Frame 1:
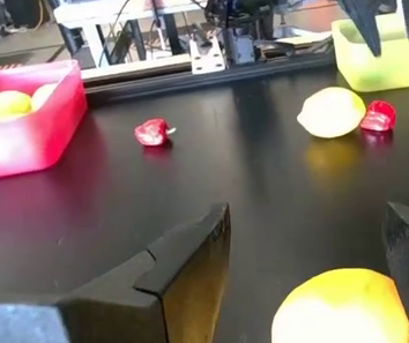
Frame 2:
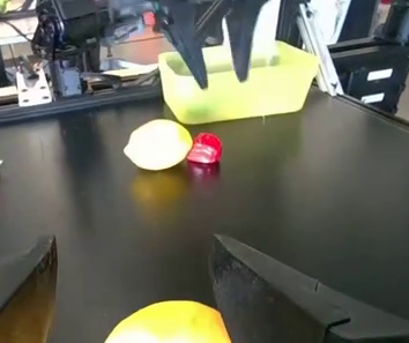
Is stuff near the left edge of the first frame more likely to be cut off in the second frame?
yes
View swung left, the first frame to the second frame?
no
